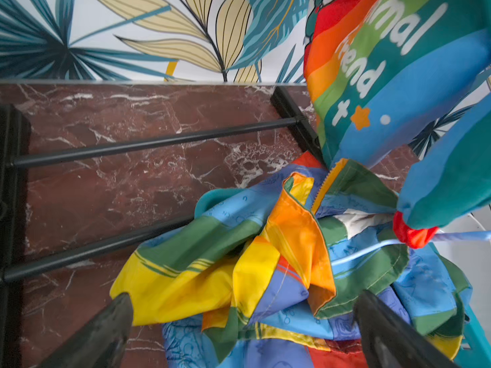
Ignoring sideways offset, the crumpled rainbow-striped jacket near (236, 268) is ahead of the fingertips along the tool axis by 56 mm.
The side-to-side move that centers the gripper on the crumpled rainbow-striped jacket near (236, 268) is 5 mm to the left.
